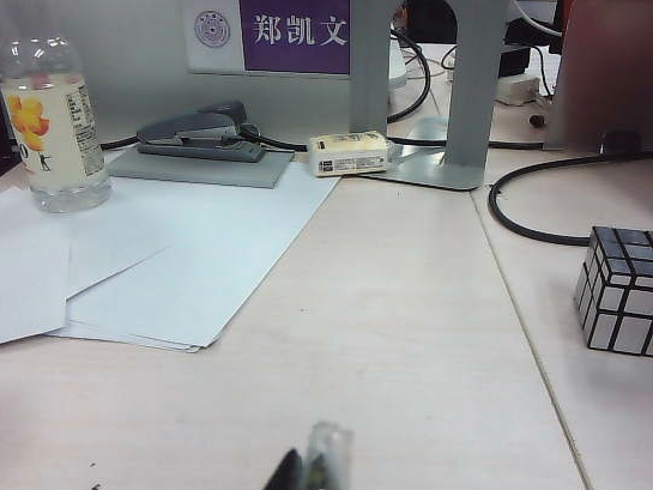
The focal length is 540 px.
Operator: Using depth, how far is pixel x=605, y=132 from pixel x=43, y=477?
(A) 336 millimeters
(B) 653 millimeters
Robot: (B) 653 millimeters
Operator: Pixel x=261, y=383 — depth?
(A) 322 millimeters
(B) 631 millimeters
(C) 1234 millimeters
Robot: (A) 322 millimeters
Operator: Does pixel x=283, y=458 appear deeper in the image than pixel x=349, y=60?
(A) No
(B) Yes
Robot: (A) No
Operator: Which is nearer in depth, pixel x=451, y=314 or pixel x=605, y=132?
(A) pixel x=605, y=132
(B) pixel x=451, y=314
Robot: (B) pixel x=451, y=314
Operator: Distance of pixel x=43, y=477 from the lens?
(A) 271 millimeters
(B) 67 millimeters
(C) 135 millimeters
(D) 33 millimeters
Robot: (A) 271 millimeters
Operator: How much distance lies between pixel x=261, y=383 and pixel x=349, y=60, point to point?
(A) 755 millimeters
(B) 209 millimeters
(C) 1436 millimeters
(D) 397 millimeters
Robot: (D) 397 millimeters
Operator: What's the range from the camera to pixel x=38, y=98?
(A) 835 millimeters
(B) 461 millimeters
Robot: (B) 461 millimeters
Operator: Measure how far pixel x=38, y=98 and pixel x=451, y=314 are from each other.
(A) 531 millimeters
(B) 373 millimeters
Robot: (B) 373 millimeters
